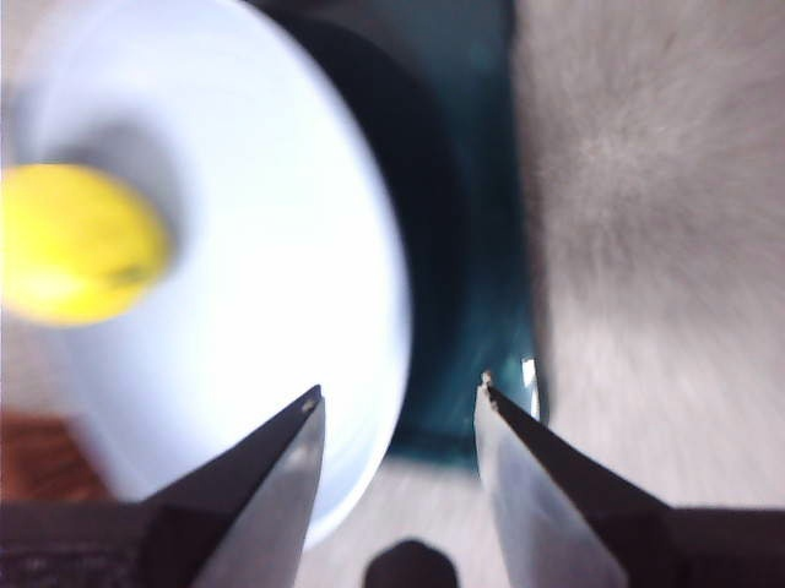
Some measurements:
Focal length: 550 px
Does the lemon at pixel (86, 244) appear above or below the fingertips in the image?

In the image, the lemon at pixel (86, 244) is above the fingertips.

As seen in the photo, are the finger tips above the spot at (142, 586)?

Yes.

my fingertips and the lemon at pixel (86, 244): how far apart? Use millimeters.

The lemon at pixel (86, 244) is 132 millimeters away.

